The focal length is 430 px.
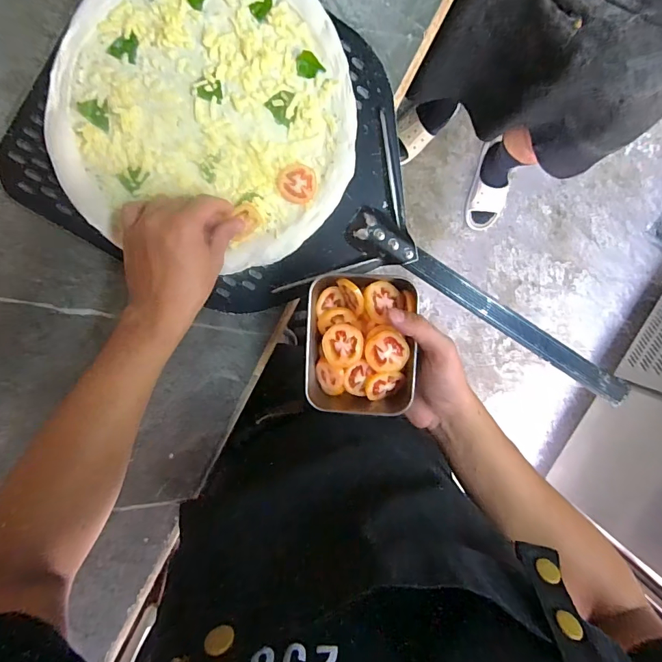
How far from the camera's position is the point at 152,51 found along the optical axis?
0.452 meters

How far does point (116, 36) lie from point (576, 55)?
21.76 inches

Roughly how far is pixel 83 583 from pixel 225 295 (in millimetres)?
389

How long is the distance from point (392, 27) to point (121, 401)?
1.589 ft

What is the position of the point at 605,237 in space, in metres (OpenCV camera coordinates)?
(0.981, -0.335, 1.510)

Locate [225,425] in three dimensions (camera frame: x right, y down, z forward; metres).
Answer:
(-0.130, 0.116, 0.539)

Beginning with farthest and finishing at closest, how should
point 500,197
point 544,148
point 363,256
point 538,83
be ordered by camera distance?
point 500,197 → point 544,148 → point 538,83 → point 363,256

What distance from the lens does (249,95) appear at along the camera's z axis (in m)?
0.467

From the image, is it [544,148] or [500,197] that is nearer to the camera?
[544,148]

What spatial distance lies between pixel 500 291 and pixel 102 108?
136.4cm

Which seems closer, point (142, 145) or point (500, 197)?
point (142, 145)

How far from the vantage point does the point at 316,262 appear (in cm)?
50.8

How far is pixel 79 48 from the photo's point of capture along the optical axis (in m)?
0.444

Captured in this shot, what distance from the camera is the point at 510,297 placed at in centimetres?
152.6

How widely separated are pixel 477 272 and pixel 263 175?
1182 mm

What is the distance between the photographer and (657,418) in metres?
1.409

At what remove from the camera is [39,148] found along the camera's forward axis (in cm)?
45.4

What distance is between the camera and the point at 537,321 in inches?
61.78

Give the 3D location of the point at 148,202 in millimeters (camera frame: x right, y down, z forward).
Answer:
(-186, -131, 439)

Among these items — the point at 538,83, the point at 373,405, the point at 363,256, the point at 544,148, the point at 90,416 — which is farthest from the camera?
the point at 544,148

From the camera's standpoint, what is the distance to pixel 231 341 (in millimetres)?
520

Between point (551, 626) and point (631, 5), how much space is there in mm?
601
